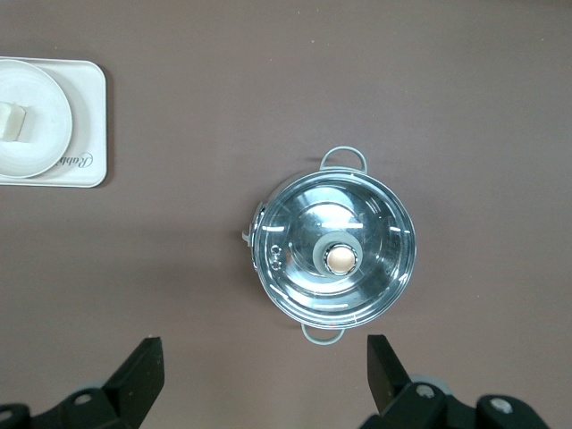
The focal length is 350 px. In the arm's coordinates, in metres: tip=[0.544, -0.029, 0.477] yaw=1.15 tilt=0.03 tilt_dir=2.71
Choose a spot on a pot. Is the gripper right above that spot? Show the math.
Pot: at (335, 252)
Where the gripper would land: (279, 232)
Error right in the picture: about 0.076 m
Error up in the picture: about -0.015 m
Picture right, in the arm's axes = (cos(yaw), sin(yaw)) = (cos(1.15), sin(1.15)) = (0.408, 0.913)
Picture up, in the arm's axes = (-sin(yaw), cos(yaw)) = (-0.913, 0.408)
Move = error right * picture right + error up * picture up = 0.076 * (0.408, 0.913) + (-0.015) * (-0.913, 0.408) = (0.045, 0.063) m
Target = tip + move = (0.544, -0.029) + (0.045, 0.063) = (0.589, 0.034) m
Distance to move = sqrt(0.045^2 + 0.063^2) = 0.077 m
Lined up (within 0.02 m)? 0.077 >= 0.02, so no
